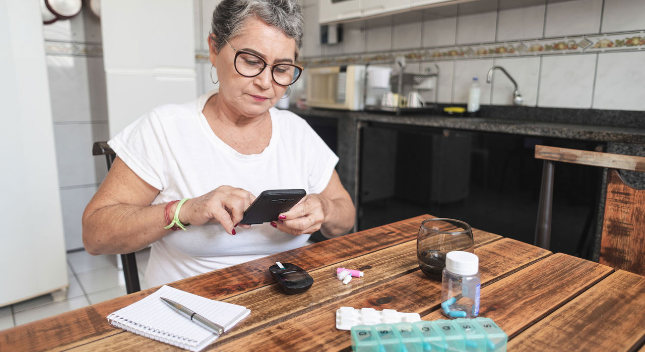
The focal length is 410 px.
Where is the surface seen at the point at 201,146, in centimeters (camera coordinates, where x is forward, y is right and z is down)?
(117, -34, -8)

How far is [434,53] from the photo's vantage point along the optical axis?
2.83m

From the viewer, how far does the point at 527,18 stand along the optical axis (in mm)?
2348

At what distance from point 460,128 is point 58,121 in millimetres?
2631

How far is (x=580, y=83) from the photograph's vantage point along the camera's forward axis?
216 centimetres

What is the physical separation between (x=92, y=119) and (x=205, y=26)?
1.20m

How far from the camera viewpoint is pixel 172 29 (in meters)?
2.63

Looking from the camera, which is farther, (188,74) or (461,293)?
(188,74)

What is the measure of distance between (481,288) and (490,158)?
54.2 inches

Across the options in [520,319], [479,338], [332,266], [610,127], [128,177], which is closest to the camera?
[479,338]

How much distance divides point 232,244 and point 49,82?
8.06ft

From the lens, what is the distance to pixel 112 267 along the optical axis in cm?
273

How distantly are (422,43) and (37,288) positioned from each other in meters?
2.79

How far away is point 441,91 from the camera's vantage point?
2828 millimetres

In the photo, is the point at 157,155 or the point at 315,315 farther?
the point at 157,155

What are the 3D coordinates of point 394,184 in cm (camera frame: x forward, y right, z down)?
(258, 45, 5)

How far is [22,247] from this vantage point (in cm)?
212

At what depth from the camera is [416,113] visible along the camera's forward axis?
2723 millimetres

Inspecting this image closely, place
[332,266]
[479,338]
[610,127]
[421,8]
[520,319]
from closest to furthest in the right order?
[479,338], [520,319], [332,266], [610,127], [421,8]

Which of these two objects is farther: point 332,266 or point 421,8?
point 421,8

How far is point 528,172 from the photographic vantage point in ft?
6.21

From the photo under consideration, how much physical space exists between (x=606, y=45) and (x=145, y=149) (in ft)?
7.22

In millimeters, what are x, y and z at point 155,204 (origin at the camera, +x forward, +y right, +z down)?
(1073, -435, 75)
